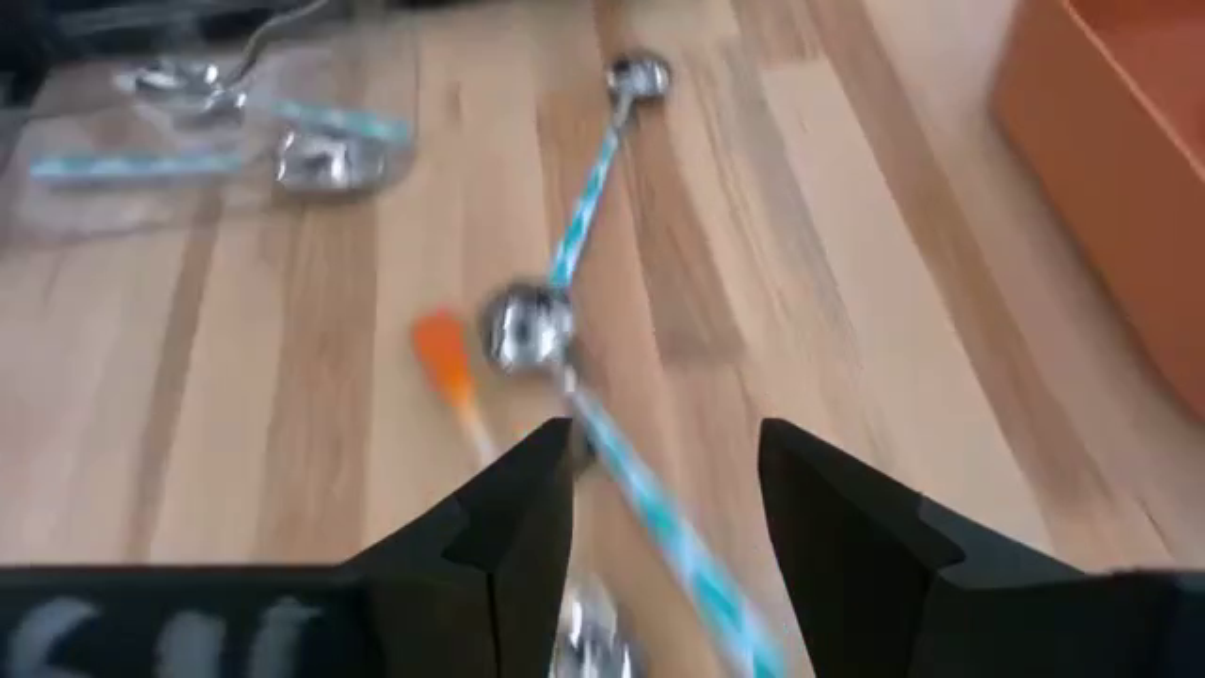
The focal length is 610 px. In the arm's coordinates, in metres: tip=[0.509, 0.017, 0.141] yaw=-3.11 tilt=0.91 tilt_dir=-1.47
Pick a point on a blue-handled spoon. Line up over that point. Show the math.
Blue-handled spoon: pixel (641, 471)
Where the gripper would land: (672, 585)
Offset right in the image ~ -0.011 m
Offset up in the image ~ 0.042 m
Image right, in the arm's axes = (cos(yaw), sin(yaw)) = (cos(-3.11), sin(-3.11)) = (-1.000, -0.032)
Image up, in the arm's axes = (-sin(yaw), cos(yaw)) = (0.032, -1.000)
Move = offset right * image right + offset up * image up = -0.011 * (-1.000, -0.032) + 0.042 * (0.032, -1.000) = (0.012, -0.042) m
New position = tip + move = (0.509, 0.017) + (0.012, -0.042) = (0.521, -0.025) m
Length of the move = sqrt(0.012**2 + (-0.042)**2) = 0.044 m
Lined up before the move (within 0.02 m)? 0.044 >= 0.02, so no
